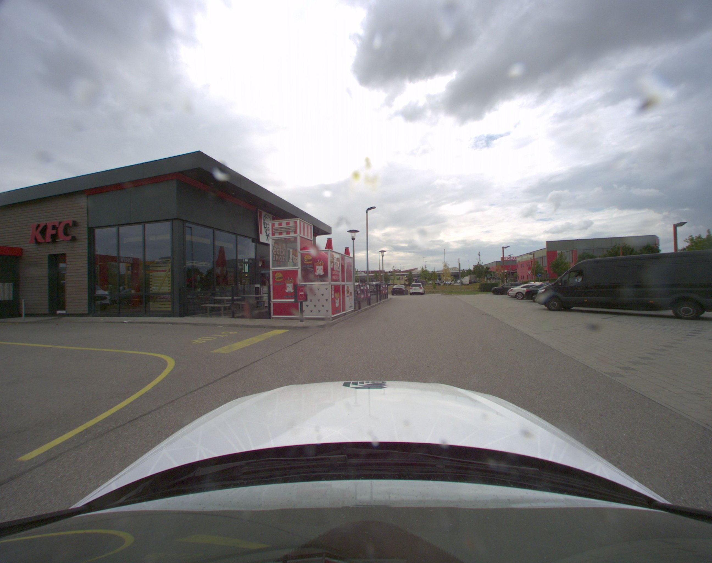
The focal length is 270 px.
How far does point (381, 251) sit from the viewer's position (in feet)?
74.8

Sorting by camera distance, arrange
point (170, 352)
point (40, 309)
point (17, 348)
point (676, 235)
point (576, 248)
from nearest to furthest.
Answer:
point (170, 352), point (17, 348), point (40, 309), point (676, 235), point (576, 248)

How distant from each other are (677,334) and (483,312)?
21.0 feet

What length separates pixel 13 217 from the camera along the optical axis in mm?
13502

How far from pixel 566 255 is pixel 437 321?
85.0 meters

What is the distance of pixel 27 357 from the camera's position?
566 cm

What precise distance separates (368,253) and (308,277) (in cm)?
647

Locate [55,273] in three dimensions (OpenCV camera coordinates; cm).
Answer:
(-1504, -33, 1313)

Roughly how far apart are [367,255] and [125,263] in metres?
16.2

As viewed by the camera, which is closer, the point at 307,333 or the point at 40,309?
the point at 307,333

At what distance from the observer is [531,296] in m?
20.0

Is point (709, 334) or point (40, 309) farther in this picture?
point (40, 309)

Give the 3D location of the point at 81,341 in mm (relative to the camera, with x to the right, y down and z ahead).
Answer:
(-7504, 1635, 7166)

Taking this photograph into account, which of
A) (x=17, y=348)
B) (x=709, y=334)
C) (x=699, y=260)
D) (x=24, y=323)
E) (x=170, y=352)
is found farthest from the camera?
(x=24, y=323)

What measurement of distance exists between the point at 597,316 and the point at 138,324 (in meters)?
18.4

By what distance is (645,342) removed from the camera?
6.43 meters

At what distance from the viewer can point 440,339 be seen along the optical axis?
22.6 ft

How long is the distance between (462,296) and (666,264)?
18.3m

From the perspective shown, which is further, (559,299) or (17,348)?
(559,299)

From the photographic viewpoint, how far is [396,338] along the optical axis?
23.1 feet

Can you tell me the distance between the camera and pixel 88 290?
12.3 meters

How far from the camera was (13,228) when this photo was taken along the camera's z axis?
13.6m

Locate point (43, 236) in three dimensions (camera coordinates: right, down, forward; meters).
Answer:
(-15.22, -2.06, 12.78)
